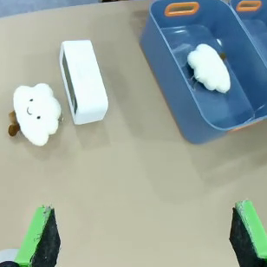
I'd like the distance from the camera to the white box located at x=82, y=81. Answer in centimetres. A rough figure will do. Estimated at 47 cm.
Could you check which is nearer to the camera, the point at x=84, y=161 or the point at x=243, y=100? the point at x=84, y=161
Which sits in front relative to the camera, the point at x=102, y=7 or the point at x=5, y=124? The point at x=5, y=124 is in front.
